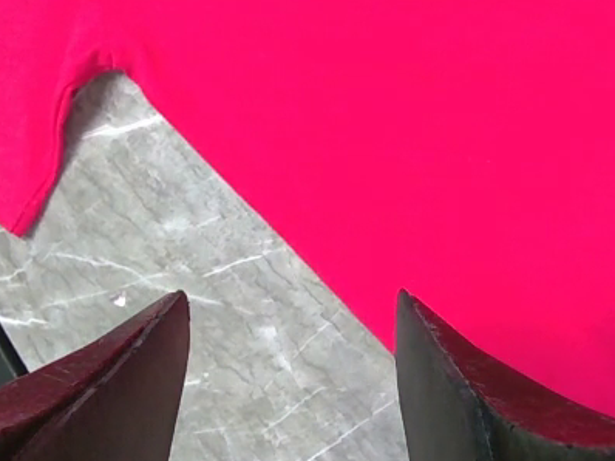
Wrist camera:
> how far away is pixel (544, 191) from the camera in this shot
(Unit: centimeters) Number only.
23.3
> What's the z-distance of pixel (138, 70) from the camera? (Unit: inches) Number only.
11.1
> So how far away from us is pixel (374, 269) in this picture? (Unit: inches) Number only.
10.1
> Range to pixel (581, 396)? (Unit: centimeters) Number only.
23.4
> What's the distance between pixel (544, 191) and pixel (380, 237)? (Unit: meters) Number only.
0.067
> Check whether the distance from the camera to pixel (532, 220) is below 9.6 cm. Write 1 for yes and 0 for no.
0
